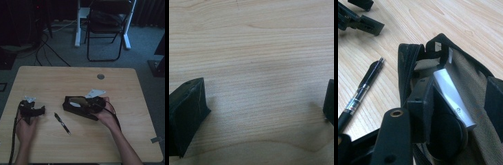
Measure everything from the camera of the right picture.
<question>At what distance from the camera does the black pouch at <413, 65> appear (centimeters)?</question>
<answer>13.9 centimeters.</answer>
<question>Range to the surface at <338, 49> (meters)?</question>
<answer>0.274 meters.</answer>
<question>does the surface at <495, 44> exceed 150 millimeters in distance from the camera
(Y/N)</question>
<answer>Y.</answer>
